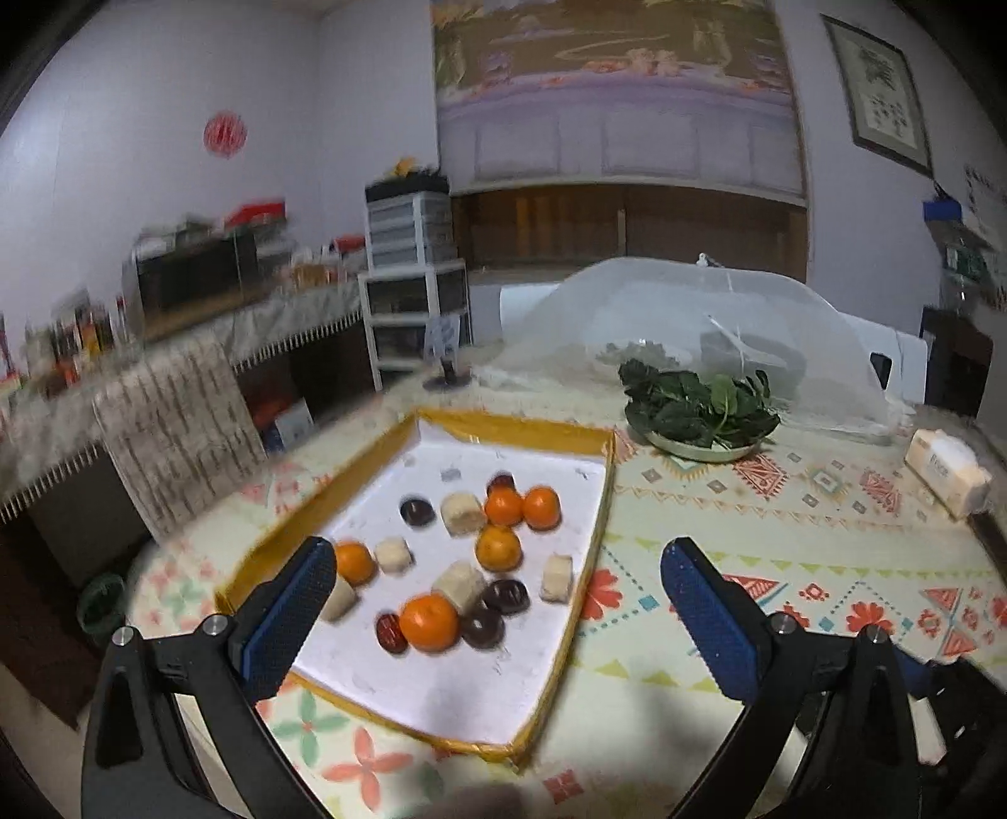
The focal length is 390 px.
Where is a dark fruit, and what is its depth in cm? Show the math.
Position in the image: (505, 595)
Opposite edges: (485, 604), (527, 590)
Apparent size = √((527 - 485)² + (604 - 590)²) = 44 px
Actual size ≈ 2.8 cm
Depth = focal length × actual size / apparent size = 390 × 2.8 / 44 = 24.8 cm
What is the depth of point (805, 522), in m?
0.275
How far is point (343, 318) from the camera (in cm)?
152.1
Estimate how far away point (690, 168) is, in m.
1.067
